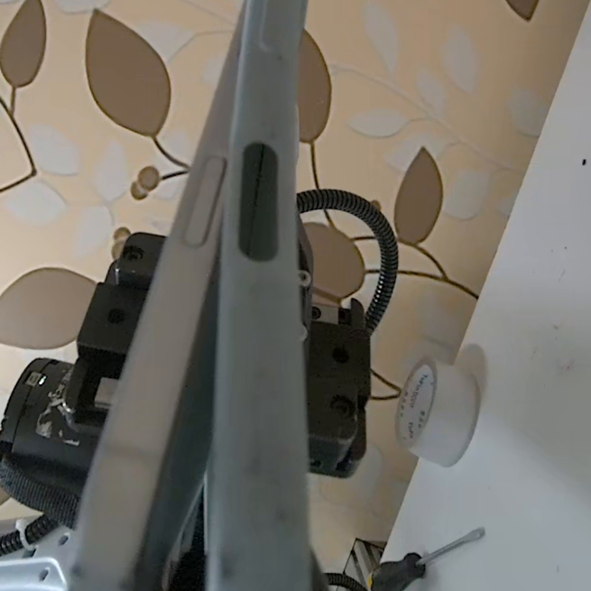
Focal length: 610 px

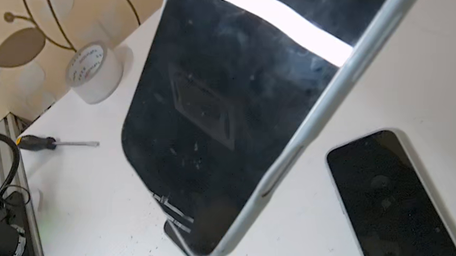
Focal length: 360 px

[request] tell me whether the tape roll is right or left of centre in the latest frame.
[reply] left
